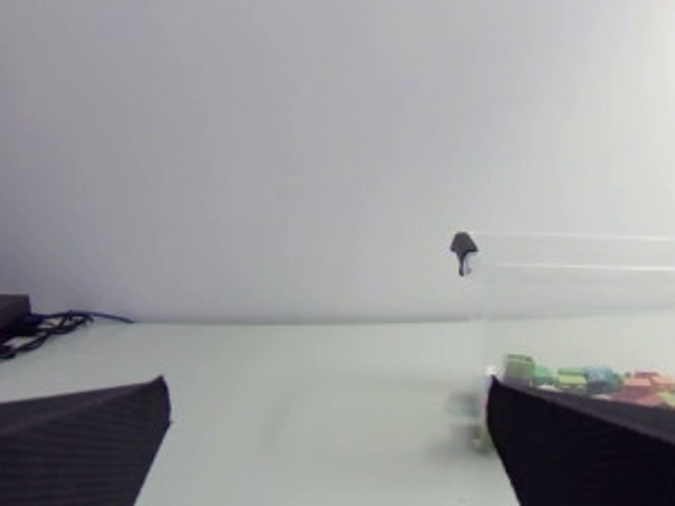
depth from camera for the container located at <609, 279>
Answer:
About 13.6 inches
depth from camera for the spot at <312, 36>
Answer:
About 28.6 inches
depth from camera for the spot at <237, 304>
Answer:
About 31.7 inches
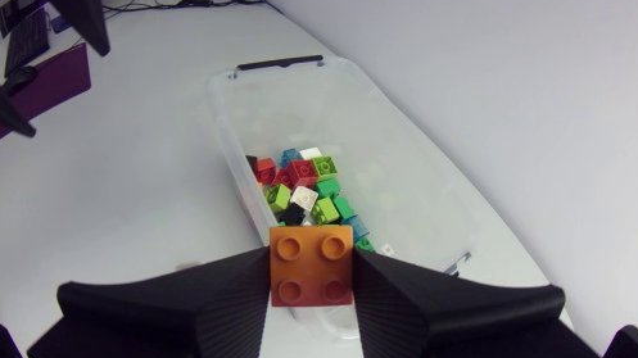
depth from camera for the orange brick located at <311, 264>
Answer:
About 4.1 inches
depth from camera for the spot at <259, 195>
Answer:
About 8.4 inches
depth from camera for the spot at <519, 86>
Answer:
About 15.6 inches
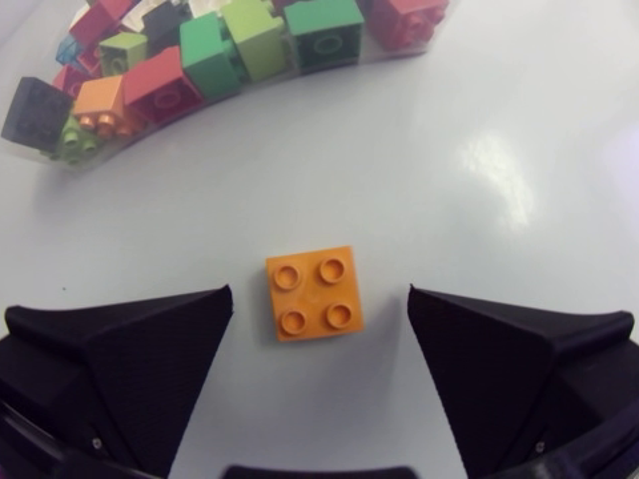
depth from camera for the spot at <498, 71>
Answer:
About 5.1 inches
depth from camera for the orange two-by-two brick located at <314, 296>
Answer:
About 4.1 inches
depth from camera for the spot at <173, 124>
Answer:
About 5.4 inches
